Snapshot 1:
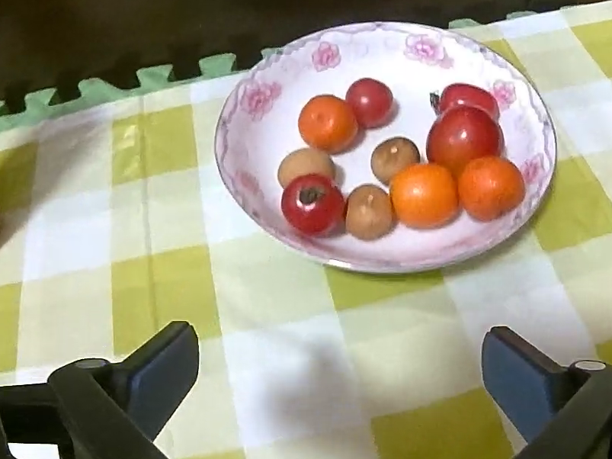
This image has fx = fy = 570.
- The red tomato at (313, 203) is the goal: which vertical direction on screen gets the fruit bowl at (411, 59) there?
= down
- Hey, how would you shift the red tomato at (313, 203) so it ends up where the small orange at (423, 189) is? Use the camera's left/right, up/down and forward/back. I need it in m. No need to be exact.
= 0.05 right, 0.01 up and 0.01 forward
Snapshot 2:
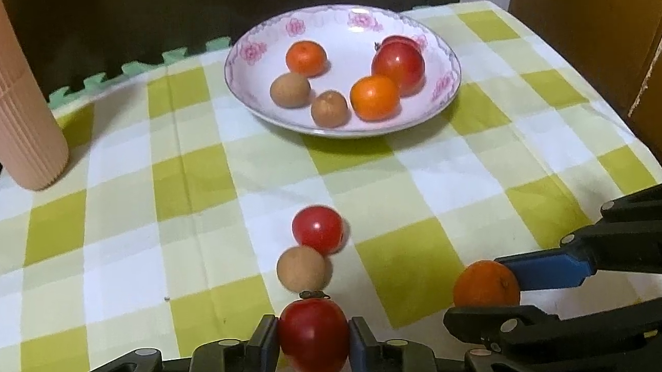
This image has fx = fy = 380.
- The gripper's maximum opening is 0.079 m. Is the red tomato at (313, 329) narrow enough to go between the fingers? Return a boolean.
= True
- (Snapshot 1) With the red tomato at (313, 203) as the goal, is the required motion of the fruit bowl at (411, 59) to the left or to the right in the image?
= left
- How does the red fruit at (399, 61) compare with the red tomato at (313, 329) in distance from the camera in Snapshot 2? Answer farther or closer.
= farther
